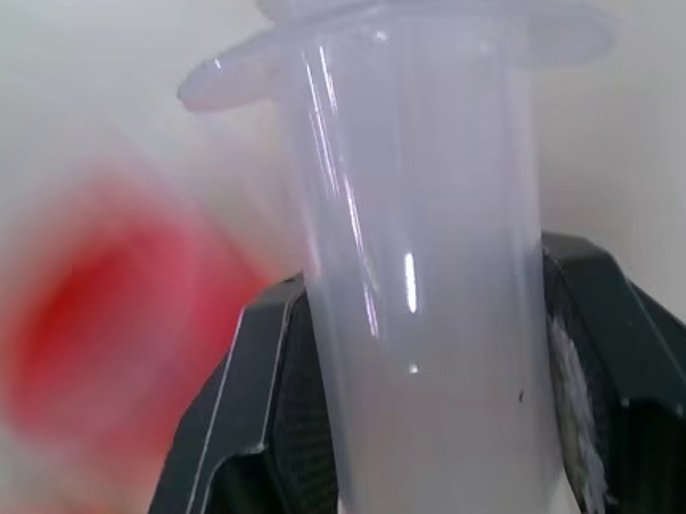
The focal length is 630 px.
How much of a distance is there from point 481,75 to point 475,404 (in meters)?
0.041

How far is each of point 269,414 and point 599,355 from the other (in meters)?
0.034

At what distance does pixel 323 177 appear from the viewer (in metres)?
0.080

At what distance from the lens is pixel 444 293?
0.253ft

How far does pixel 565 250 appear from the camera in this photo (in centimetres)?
8.1

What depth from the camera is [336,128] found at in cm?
7.8

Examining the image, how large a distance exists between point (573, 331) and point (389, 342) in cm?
2.2

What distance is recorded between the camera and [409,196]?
7.6cm

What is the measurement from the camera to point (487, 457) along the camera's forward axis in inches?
3.16

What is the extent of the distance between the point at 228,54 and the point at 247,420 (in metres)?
0.047

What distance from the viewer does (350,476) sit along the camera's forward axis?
0.083 metres

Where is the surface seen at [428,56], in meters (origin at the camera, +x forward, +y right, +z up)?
(0.076, 0.010, 0.024)

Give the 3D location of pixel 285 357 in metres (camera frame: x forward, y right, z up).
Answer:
(0.074, -0.007, -0.012)

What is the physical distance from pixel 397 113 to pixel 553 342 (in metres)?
0.035

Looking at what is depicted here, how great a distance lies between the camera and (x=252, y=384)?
6.9 cm

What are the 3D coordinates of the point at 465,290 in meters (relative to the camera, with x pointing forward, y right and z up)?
(0.077, 0.015, -0.004)

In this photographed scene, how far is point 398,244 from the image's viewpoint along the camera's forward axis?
7.7 cm

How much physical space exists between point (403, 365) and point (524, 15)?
0.155 feet
